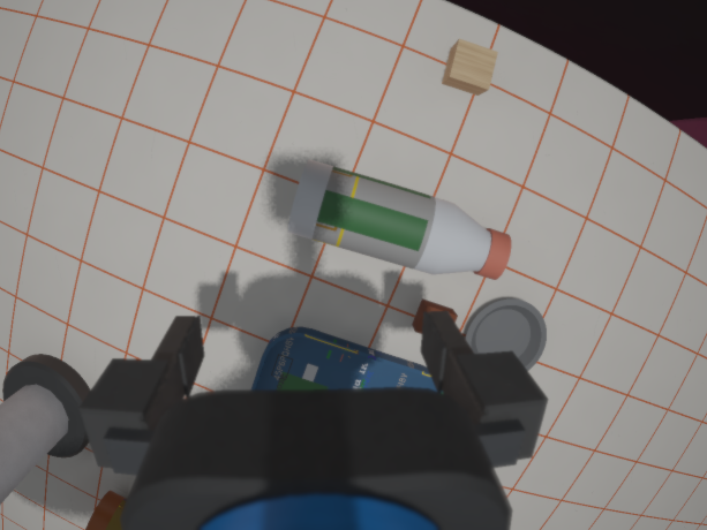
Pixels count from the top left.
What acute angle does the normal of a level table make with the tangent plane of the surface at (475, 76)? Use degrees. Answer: 90
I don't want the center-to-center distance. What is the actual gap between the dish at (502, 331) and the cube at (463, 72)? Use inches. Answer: 5.3
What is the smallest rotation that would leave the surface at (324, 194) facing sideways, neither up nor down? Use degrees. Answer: 73
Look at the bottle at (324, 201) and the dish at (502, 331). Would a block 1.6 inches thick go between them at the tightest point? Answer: no
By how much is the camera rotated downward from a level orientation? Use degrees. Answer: 78
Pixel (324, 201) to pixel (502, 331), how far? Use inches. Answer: 6.2
